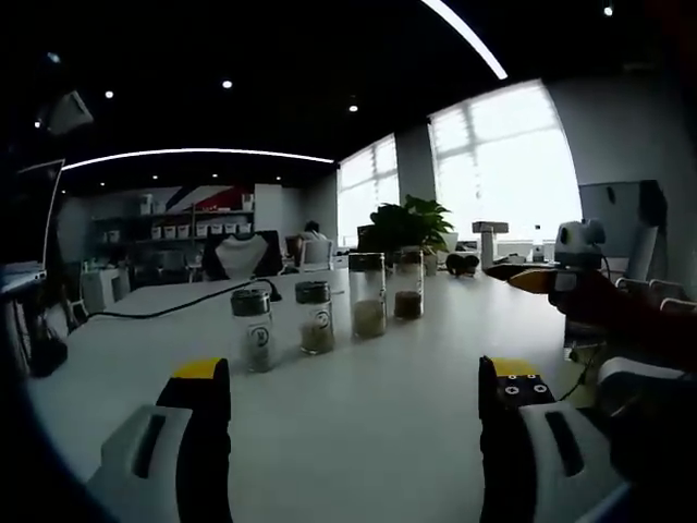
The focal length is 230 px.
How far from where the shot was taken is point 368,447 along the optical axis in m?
0.114

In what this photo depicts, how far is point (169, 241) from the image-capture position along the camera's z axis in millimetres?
3534

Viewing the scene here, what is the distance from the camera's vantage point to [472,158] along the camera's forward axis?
7.243 ft

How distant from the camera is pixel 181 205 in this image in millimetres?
3847

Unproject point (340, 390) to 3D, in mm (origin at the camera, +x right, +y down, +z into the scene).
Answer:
(-15, 119, 187)

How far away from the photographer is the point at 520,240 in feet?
6.139

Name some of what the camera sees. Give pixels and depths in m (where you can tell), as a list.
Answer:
- leafy potted plant (408, 227): 0.981 m
- black cable (166, 312)

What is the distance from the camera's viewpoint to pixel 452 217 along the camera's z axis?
8.280 ft

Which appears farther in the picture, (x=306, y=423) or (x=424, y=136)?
(x=424, y=136)

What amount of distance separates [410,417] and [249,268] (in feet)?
3.799

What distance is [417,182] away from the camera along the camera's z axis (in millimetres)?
2823

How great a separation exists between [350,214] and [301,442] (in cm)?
416.2

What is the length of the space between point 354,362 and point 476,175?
261.1cm

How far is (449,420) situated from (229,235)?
132.9 cm

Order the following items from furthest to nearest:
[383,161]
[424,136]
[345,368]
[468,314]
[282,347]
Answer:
[383,161], [424,136], [468,314], [282,347], [345,368]

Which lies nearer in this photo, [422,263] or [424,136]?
[422,263]

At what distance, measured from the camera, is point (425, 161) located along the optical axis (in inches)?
105.84

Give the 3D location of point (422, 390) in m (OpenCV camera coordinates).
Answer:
(0.059, 0.117, 0.178)
